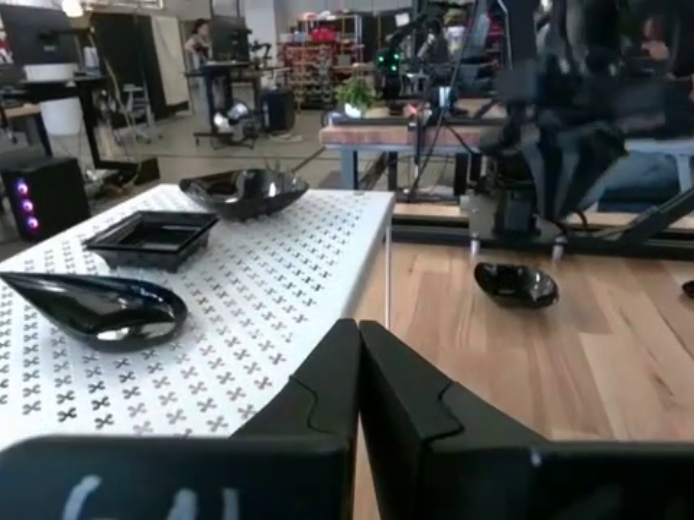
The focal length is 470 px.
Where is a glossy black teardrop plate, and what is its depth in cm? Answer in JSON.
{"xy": [518, 286], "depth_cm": 54.1}
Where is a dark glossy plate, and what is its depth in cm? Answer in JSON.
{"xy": [226, 187], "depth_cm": 38.2}
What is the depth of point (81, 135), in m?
3.873
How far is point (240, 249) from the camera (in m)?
0.313
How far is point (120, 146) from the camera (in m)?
4.324
